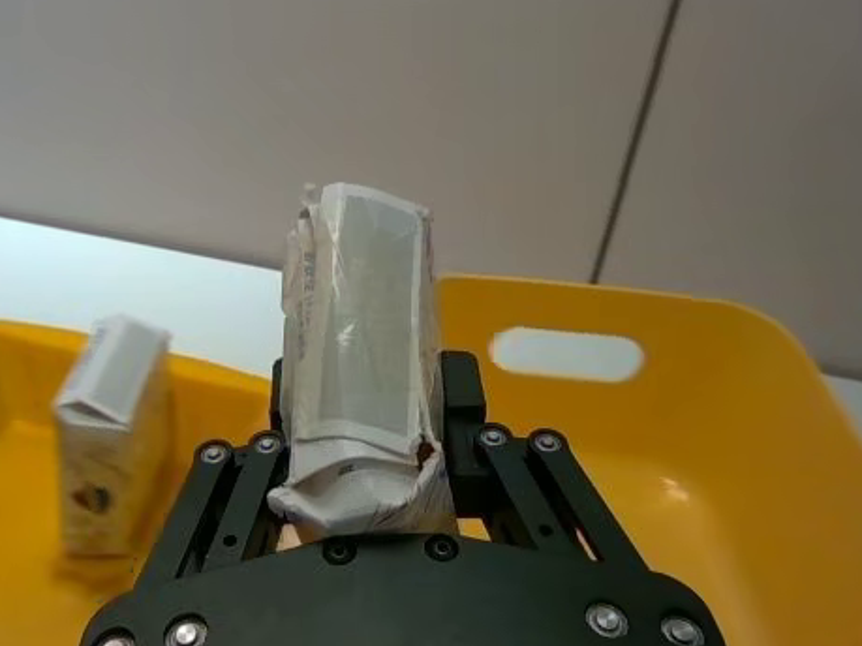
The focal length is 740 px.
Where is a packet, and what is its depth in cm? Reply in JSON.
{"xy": [359, 331], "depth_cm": 12.4}
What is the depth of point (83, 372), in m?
0.315
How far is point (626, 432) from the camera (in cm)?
42.5
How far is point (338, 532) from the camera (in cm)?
12.1
